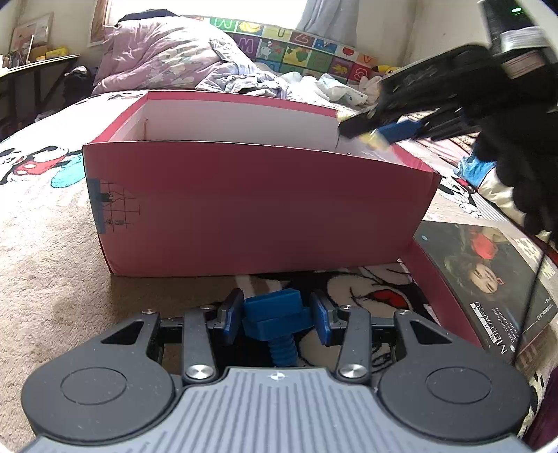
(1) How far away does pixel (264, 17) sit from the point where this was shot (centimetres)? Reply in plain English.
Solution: Seen from the camera, pixel (264, 17) lies at a depth of 118.6 centimetres.
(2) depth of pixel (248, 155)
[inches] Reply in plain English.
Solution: In camera coordinates, pixel (248, 155) has a depth of 5.5 inches.
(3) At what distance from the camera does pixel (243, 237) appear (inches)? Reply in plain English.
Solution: Looking through the camera, pixel (243, 237) is about 6.9 inches away.
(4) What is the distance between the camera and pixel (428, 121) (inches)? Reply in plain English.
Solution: The depth of pixel (428, 121) is 7.1 inches.
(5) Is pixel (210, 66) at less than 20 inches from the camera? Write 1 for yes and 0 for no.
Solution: 0
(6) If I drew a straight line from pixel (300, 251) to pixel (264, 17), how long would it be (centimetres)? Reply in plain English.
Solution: The distance from pixel (300, 251) to pixel (264, 17) is 165.4 centimetres.
